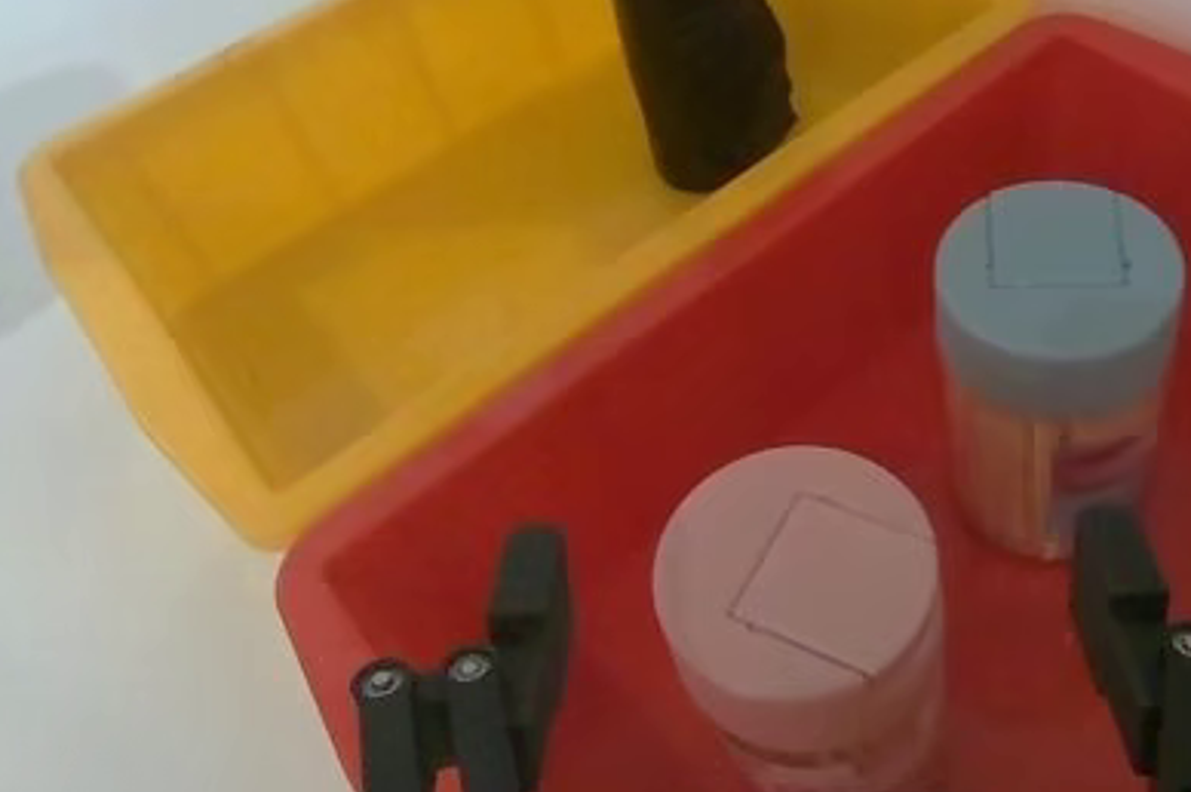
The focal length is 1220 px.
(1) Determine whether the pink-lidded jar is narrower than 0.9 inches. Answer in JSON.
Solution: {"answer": false}
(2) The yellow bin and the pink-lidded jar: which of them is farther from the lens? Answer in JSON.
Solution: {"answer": "yellow bin"}
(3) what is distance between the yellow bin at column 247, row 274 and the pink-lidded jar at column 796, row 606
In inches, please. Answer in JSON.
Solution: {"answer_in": 10.5}
